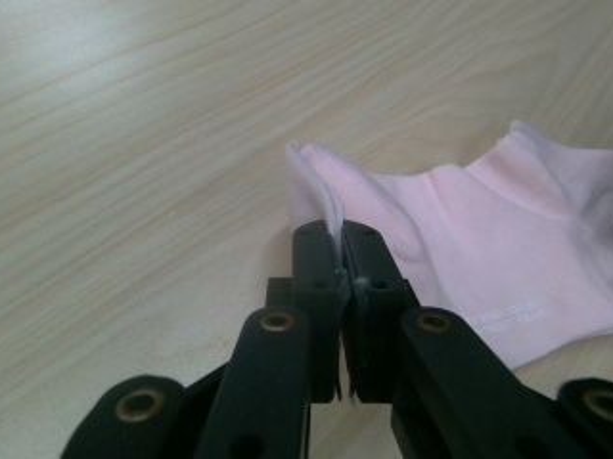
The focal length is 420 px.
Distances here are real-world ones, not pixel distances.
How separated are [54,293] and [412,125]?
0.163 meters

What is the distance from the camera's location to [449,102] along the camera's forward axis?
208 millimetres

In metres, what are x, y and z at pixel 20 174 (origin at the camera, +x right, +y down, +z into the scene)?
(-0.107, -0.020, 0.151)

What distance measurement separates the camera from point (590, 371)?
154 mm

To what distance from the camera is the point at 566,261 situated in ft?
0.557

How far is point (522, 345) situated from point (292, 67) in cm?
15.4

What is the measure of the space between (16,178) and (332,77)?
0.465 feet

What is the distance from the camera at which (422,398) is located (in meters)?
0.063

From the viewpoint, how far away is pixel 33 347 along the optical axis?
0.126m

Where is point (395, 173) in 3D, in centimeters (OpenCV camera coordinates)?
(3.9, -2.5, 18.2)

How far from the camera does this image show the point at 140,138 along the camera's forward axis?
0.548 feet

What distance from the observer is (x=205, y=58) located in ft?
0.635

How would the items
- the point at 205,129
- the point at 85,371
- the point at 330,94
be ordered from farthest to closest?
1. the point at 330,94
2. the point at 205,129
3. the point at 85,371

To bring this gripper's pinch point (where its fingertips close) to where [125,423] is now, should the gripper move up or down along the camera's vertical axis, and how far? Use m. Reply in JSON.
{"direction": "down", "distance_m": 0.018}

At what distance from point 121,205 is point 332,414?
0.105 m

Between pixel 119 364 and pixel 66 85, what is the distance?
0.398ft

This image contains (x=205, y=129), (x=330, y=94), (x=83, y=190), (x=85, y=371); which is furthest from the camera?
(x=330, y=94)

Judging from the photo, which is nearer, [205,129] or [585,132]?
[205,129]

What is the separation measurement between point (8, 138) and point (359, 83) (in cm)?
15.3

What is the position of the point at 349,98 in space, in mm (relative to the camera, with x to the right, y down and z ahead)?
(20, -62, 198)

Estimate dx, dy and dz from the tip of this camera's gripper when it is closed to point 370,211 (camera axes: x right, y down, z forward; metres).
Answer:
(0.016, -0.014, 0.029)

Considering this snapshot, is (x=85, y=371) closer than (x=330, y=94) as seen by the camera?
Yes

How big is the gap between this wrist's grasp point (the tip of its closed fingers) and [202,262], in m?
0.056

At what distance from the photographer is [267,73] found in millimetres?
196

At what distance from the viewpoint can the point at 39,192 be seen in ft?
0.489

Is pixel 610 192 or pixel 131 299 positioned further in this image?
pixel 610 192

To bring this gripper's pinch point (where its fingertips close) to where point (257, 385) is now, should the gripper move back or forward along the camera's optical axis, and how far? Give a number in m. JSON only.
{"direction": "back", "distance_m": 0.056}
